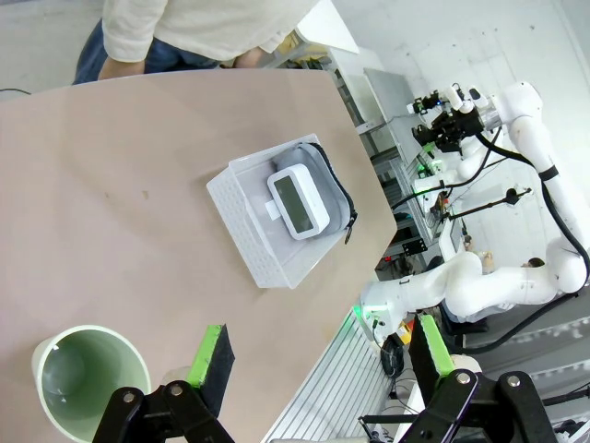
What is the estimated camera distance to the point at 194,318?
1.446ft

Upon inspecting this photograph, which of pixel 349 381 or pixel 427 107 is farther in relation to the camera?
pixel 427 107

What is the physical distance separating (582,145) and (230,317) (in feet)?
10.18

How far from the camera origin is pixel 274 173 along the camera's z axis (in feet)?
2.19

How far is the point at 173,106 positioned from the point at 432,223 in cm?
199.0

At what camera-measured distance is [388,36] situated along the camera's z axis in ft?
8.84

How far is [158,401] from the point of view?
0.296 ft

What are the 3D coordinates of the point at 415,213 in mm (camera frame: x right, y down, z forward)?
(717, -156, 2018)

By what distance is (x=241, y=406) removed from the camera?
45.7cm

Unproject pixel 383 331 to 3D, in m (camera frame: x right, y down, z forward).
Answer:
(0.275, 0.316, 1.076)

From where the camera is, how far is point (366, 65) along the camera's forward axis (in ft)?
6.80

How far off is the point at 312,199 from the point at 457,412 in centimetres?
55.3

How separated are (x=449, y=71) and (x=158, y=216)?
2.97 m

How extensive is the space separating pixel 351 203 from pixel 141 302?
0.44 m

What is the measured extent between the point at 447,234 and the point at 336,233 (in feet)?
6.05

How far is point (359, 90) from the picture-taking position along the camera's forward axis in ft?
6.00

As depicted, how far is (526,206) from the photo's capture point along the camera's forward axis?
2.83 meters

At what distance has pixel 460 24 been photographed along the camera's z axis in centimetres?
227.8

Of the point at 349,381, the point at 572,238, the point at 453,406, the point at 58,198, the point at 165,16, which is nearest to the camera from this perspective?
the point at 453,406

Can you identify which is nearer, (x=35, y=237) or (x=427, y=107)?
(x=35, y=237)

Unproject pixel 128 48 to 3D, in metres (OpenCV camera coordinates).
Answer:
(-0.285, -0.311, 0.434)

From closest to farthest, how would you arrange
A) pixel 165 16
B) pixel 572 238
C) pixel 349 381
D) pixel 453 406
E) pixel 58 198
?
pixel 453 406 → pixel 58 198 → pixel 165 16 → pixel 572 238 → pixel 349 381

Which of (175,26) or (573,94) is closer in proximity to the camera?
(175,26)
